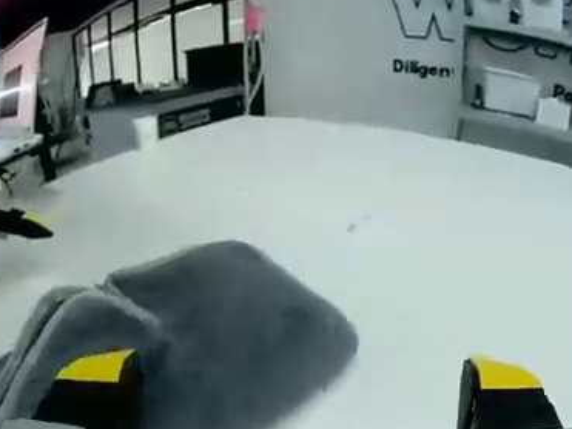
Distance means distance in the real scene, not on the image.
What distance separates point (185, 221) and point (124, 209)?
13.2 centimetres

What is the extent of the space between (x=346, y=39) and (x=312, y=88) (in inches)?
21.27

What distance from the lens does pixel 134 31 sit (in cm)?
431.1

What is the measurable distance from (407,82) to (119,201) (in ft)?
7.889

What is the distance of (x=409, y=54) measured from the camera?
2.190 meters

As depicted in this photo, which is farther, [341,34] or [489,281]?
[341,34]

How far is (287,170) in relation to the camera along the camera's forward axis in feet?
1.983

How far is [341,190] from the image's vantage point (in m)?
0.508

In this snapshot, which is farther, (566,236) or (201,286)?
(566,236)

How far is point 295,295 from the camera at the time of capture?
25.2cm

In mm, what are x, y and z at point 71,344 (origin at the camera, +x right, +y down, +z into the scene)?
(-119, 72, 141)

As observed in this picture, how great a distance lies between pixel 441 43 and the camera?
2.019m

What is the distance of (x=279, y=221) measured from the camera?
42.5cm

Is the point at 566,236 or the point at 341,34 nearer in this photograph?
the point at 566,236

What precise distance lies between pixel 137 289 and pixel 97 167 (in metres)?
0.608

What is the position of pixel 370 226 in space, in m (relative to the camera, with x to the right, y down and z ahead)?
(0.107, 0.015, 0.403)

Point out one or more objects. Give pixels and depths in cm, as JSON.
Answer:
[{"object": "lettered wall", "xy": [435, 20], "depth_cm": 196.3}]

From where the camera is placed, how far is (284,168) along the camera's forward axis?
0.612 metres
